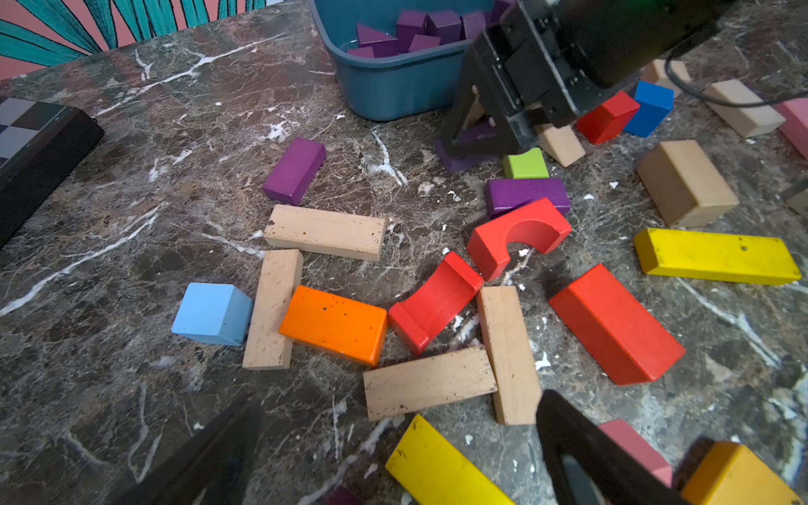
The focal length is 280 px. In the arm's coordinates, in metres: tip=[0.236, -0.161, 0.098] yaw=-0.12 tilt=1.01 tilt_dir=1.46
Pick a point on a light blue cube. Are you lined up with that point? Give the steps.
Light blue cube: pixel (214, 312)
Where the gripper would land if lowered straight down: (398, 413)
Gap right in the picture ≈ -0.110 m
Gap up in the picture ≈ 0.049 m
Picture right, in the arm's axes = (cos(yaw), sin(yaw)) = (cos(-0.12), sin(-0.12)) = (0.993, -0.120)
Picture up, in the arm's axes = (-sin(yaw), cos(yaw)) = (0.120, 0.993)
Move = gap right × picture right + gap up × picture up = -0.110 × (0.993, -0.120) + 0.049 × (0.120, 0.993) = (-0.103, 0.062) m
New position = tip + move = (0.236, -0.161) + (-0.103, 0.062) = (0.133, -0.099) m
Length of the move = √((-0.103)² + 0.062²) = 0.120 m
Lined up (within 0.02 m)? 0.120 ≥ 0.02, so no
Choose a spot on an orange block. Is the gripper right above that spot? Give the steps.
Orange block: pixel (332, 323)
Where the gripper would land if lowered straight down: (398, 413)
Gap right in the picture ≈ -0.038 m
Gap up in the picture ≈ 0.043 m
Picture right, in the arm's axes = (cos(yaw), sin(yaw)) = (cos(-0.12), sin(-0.12)) = (0.993, -0.120)
Picture up, in the arm's axes = (-sin(yaw), cos(yaw)) = (0.120, 0.993)
Move = gap right × picture right + gap up × picture up = -0.038 × (0.993, -0.120) + 0.043 × (0.120, 0.993) = (-0.033, 0.047) m
New position = tip + move = (0.236, -0.161) + (-0.033, 0.047) = (0.203, -0.114) m
Length of the move = √((-0.033)² + 0.047²) = 0.057 m
Lined up (within 0.02 m)? 0.057 ≥ 0.02, so no
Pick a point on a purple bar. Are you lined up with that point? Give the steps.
Purple bar: pixel (287, 183)
Where the gripper would land if lowered straight down: (398, 413)
Gap right in the picture ≈ -0.091 m
Gap up in the picture ≈ 0.156 m
Picture right, in the arm's axes = (cos(yaw), sin(yaw)) = (cos(-0.12), sin(-0.12)) = (0.993, -0.120)
Picture up, in the arm's axes = (-sin(yaw), cos(yaw)) = (0.120, 0.993)
Move = gap right × picture right + gap up × picture up = -0.091 × (0.993, -0.120) + 0.156 × (0.120, 0.993) = (-0.072, 0.166) m
New position = tip + move = (0.236, -0.161) + (-0.072, 0.166) = (0.164, 0.005) m
Length of the move = √((-0.072)² + 0.166²) = 0.181 m
Lined up (within 0.02 m)? 0.181 ≥ 0.02, so no
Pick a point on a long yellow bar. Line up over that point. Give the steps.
Long yellow bar: pixel (713, 256)
Where the gripper would land if lowered straight down: (398, 413)
Gap right in the picture ≈ 0.219 m
Gap up in the picture ≈ 0.088 m
Picture right, in the arm's axes = (cos(yaw), sin(yaw)) = (cos(-0.12), sin(-0.12)) = (0.993, -0.120)
Picture up, in the arm's axes = (-sin(yaw), cos(yaw)) = (0.120, 0.993)
Move = gap right × picture right + gap up × picture up = 0.219 × (0.993, -0.120) + 0.088 × (0.120, 0.993) = (0.228, 0.061) m
New position = tip + move = (0.236, -0.161) + (0.228, 0.061) = (0.464, -0.100) m
Length of the move = √(0.228² + 0.061²) = 0.236 m
Lined up before moving (within 0.02 m)? 0.236 ≥ 0.02, so no
